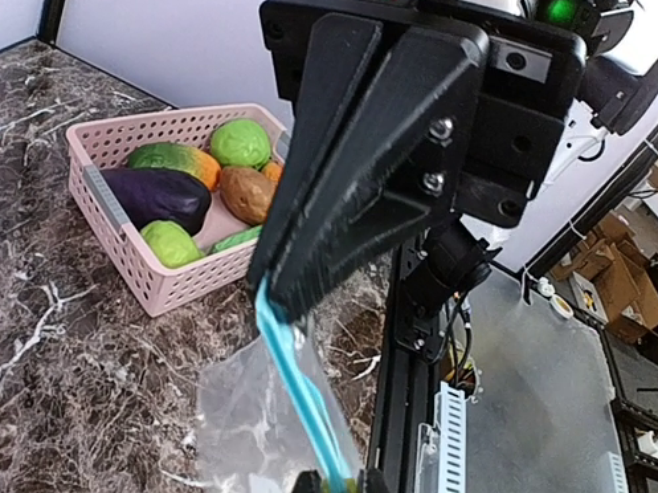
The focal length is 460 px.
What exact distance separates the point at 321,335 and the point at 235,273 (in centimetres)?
11.8

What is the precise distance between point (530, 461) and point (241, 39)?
0.742 metres

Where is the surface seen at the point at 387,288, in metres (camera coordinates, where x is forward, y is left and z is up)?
(0.612, -0.079, -0.057)

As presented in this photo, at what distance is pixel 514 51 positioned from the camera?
0.116 meters

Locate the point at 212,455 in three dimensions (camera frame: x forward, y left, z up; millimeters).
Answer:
(346, 98, -175)

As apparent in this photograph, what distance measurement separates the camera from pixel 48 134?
490mm

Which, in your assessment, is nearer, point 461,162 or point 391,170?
point 391,170

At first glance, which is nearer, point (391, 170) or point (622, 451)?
point (391, 170)

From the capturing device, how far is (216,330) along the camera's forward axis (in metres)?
0.437

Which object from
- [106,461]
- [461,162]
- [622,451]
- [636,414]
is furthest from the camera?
[636,414]

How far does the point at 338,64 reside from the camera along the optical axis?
11.0 centimetres

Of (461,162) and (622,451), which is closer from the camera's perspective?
(461,162)

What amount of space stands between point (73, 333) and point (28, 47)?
0.540 m

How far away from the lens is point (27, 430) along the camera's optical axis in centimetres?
27.8

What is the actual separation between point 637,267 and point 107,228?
3.719m

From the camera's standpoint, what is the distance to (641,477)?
1.941ft

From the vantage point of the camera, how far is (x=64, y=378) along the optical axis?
32.3 centimetres

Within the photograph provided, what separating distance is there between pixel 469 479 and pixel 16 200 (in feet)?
1.912

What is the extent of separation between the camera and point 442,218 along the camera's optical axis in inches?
5.84

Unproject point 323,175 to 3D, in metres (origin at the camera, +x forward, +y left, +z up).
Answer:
(0.102, 0.001, 0.016)

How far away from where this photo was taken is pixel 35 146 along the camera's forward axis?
1.534 ft

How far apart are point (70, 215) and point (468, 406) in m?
0.515

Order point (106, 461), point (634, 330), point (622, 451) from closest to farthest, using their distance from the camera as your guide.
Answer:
point (106, 461) → point (622, 451) → point (634, 330)
